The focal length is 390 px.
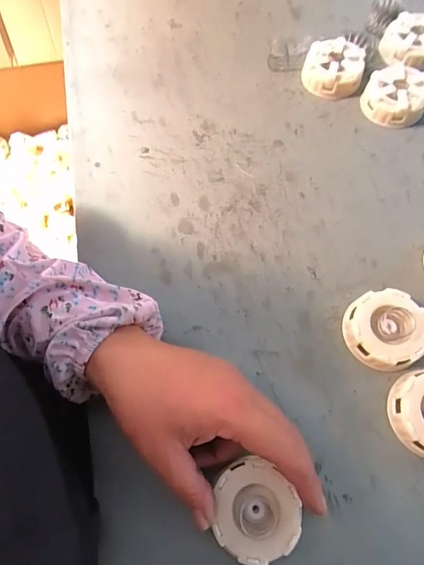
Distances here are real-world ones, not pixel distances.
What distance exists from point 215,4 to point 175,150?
0.225 meters

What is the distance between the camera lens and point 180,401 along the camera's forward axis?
240mm

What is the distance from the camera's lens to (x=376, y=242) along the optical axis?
0.351 meters

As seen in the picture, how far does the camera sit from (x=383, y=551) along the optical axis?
0.869ft

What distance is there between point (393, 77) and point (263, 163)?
161mm

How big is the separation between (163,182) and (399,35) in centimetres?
30.9

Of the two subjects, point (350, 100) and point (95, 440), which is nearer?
point (95, 440)

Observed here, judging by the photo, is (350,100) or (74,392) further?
(350,100)

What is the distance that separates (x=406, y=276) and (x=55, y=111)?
94.8cm

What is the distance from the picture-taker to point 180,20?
1.530 feet

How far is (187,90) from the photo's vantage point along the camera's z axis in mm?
431

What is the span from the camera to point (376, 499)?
0.276 m

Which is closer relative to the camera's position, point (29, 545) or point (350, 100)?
point (29, 545)

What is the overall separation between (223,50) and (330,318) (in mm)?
344

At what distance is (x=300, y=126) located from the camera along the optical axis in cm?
41.1

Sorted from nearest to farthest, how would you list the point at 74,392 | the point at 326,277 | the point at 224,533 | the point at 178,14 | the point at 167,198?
1. the point at 224,533
2. the point at 74,392
3. the point at 326,277
4. the point at 167,198
5. the point at 178,14

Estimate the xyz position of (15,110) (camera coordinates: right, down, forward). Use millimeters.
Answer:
(-488, -426, 969)

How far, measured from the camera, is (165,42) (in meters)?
0.449

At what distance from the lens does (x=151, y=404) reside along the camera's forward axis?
0.239 metres

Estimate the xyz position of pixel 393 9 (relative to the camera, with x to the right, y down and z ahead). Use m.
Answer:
(0.216, -0.325, 0.462)

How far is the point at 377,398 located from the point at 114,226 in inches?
10.53

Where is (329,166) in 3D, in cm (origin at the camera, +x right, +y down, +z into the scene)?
(11.7, -11.5, 38.8)

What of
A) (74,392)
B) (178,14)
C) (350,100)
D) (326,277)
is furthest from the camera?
(178,14)
